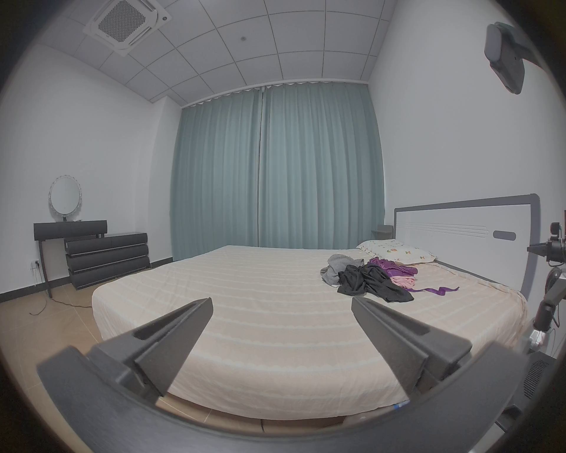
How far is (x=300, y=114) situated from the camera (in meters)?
1.86

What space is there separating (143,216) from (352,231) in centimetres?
302.6

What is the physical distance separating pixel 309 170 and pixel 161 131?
2476 millimetres

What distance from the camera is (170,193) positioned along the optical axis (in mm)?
2231

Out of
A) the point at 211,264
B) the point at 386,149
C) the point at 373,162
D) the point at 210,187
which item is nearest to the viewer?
the point at 211,264

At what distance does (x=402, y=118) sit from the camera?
1.12m

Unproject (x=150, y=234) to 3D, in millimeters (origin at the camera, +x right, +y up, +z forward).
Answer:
(-2022, -119, 1894)

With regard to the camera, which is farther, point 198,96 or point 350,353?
point 198,96

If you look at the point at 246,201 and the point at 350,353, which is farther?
the point at 246,201

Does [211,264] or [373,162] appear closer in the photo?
[211,264]

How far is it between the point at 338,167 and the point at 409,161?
861 mm

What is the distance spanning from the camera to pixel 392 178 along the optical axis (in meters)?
1.54

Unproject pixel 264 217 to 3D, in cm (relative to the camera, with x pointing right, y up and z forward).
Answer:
(-24.1, 12.0, 200.2)

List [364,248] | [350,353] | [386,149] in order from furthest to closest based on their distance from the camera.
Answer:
[386,149]
[364,248]
[350,353]

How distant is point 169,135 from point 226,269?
2685 millimetres

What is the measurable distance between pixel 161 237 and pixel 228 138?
6.258 ft

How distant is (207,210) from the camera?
214.2 centimetres

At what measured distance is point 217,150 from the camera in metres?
2.07

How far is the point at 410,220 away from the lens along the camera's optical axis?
3.902 ft

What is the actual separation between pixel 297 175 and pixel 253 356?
1906 millimetres

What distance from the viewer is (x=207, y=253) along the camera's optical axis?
1.34 meters

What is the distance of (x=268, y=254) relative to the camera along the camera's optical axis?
1406 millimetres

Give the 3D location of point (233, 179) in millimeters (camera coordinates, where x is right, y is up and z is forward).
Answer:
(-699, 662, 2051)
